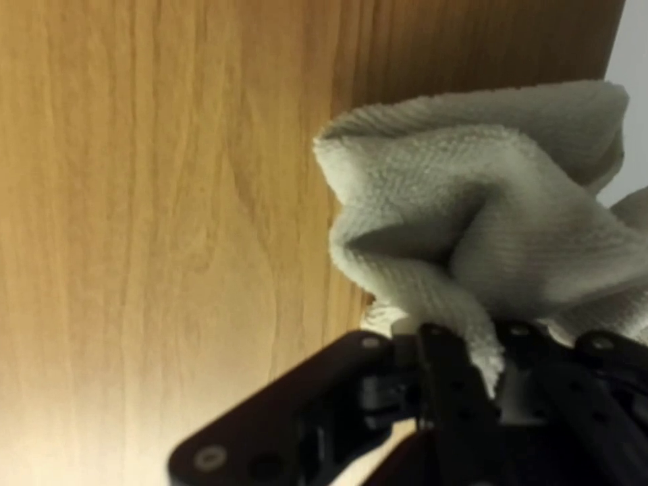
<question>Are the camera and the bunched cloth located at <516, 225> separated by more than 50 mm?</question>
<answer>Yep</answer>
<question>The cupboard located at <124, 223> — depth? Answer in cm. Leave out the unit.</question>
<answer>17.7</answer>
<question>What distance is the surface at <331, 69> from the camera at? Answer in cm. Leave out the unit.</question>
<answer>14.9</answer>
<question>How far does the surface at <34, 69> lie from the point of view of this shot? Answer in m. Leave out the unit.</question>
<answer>0.158</answer>
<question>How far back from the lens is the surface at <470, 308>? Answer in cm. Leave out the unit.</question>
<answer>12.7</answer>
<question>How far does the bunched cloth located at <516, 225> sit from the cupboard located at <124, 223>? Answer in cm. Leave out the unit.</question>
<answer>12.9</answer>
